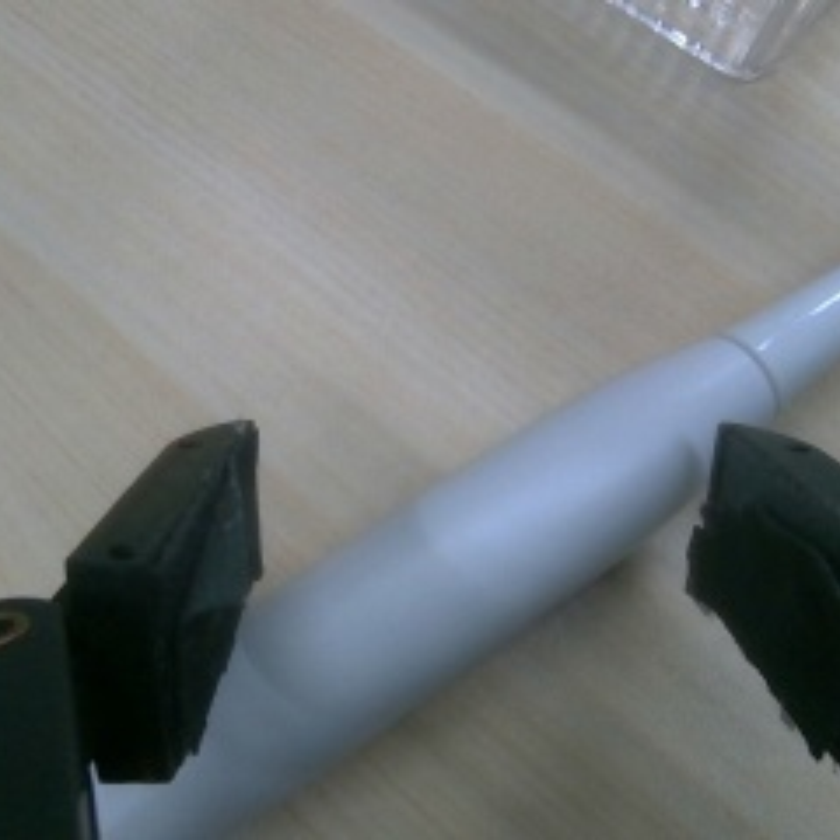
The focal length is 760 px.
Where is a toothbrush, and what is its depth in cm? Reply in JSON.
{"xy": [355, 642], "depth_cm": 10.8}
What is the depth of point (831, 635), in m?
0.07
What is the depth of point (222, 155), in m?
0.15
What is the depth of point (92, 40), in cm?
16.2
